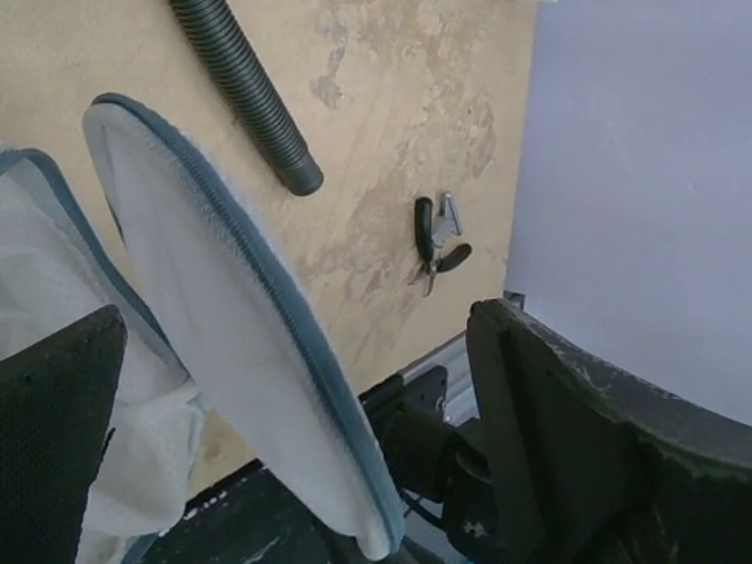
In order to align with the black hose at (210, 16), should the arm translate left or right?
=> left
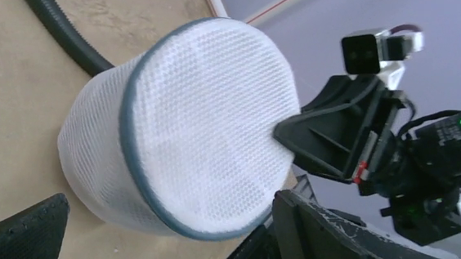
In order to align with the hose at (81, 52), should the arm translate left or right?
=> left
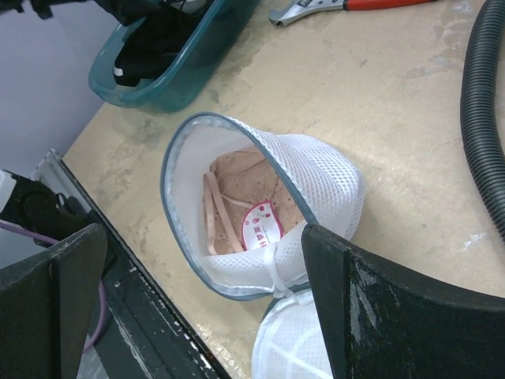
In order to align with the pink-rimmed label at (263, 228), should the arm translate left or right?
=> right
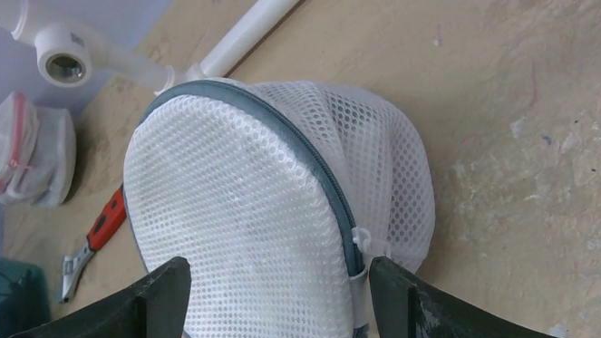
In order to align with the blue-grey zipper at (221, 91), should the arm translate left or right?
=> left
